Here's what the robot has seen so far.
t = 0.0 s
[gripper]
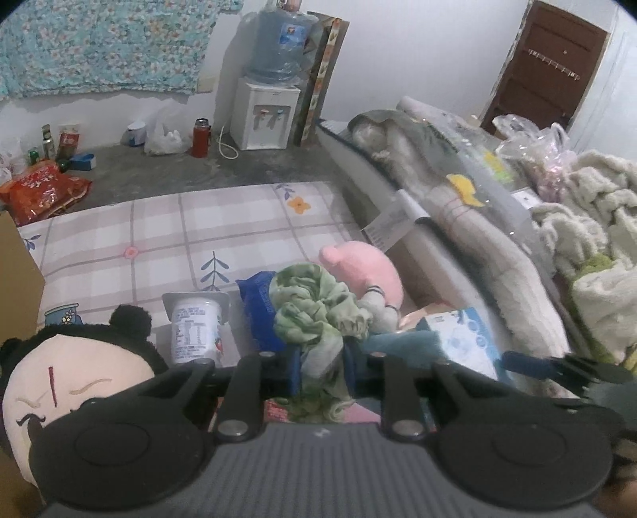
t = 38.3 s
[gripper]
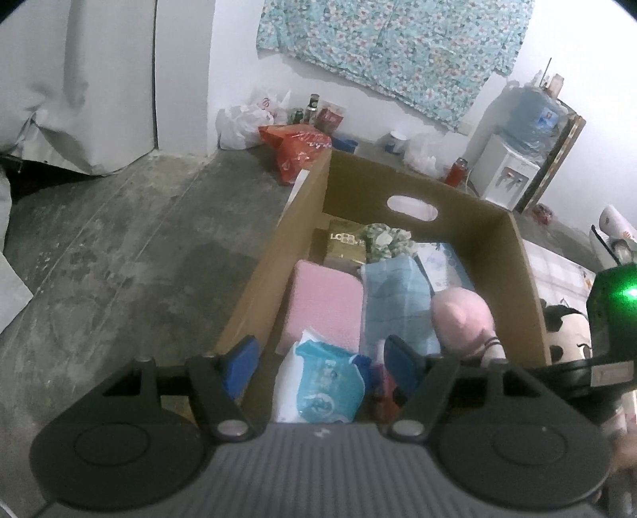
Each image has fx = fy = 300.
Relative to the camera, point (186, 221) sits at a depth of 94.8 centimeters.
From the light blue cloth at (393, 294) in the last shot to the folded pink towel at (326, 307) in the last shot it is 7.8 centimeters.
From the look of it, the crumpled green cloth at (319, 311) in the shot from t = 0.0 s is 13.9 centimeters from the camera.
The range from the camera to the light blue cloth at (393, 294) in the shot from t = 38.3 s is 33.5 centimeters.
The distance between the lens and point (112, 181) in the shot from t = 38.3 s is 98.9 centimeters.
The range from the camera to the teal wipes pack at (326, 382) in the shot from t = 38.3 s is 25.3 centimeters.
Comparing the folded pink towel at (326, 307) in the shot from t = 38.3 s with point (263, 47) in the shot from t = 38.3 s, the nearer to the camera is the folded pink towel at (326, 307) in the shot from t = 38.3 s.
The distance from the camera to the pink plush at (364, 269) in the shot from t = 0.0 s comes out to 28.8 centimeters.
